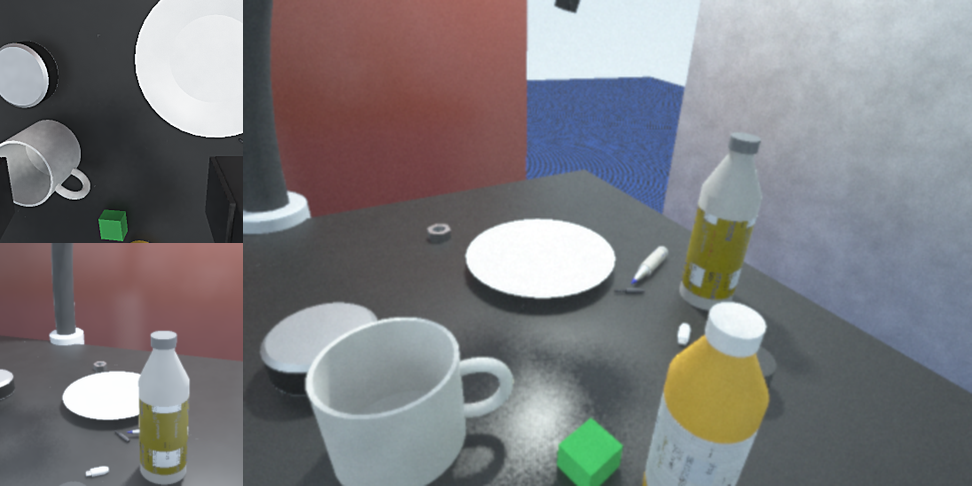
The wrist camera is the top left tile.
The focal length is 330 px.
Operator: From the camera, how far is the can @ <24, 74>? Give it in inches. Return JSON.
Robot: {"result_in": 16.6}
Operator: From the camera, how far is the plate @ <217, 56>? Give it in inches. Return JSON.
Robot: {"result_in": 14.5}
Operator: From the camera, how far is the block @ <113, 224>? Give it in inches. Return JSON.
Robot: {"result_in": 18.5}
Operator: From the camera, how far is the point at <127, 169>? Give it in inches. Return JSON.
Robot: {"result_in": 18.1}
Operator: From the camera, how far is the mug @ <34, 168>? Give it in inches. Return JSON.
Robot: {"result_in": 19.7}
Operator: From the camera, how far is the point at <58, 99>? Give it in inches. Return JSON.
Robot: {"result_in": 18.0}
